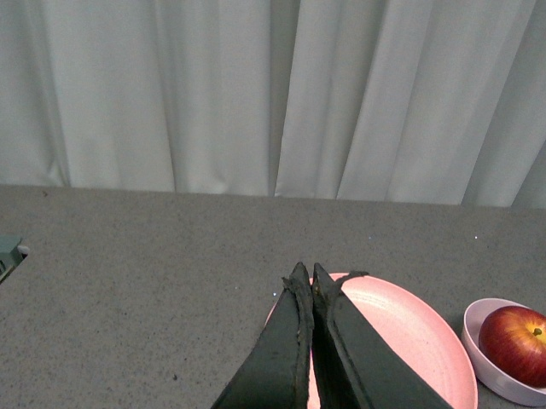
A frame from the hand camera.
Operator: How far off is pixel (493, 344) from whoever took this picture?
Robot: I'd say 0.366 meters.
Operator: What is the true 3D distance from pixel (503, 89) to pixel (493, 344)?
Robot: approx 0.471 meters
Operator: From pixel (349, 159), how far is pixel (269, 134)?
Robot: 0.158 meters or so.
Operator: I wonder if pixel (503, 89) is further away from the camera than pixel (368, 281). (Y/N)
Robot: Y
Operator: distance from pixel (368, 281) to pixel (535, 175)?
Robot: I get 0.502 meters.
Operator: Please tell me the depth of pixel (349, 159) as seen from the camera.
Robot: The depth is 0.640 meters.
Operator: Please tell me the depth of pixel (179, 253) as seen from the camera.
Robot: 0.530 meters, roughly.
